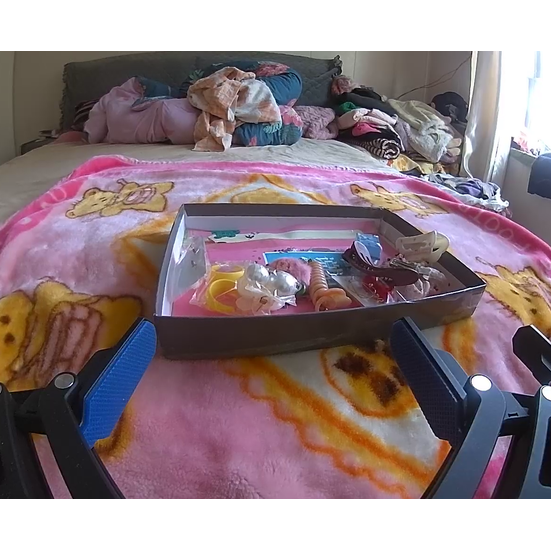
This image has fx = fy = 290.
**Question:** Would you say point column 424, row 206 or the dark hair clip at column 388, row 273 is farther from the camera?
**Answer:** point column 424, row 206

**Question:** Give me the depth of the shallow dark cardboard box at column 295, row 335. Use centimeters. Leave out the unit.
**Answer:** 19.9

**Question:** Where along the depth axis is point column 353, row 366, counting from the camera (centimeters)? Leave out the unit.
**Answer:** 20.3

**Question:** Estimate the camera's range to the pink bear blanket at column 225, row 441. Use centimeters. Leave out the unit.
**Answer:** 14.9

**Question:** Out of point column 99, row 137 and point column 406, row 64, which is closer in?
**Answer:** point column 99, row 137

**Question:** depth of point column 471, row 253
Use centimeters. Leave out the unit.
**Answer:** 38.4

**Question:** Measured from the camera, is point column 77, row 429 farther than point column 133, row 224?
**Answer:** No

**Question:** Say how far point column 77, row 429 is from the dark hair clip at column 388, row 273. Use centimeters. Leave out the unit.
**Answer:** 26.4

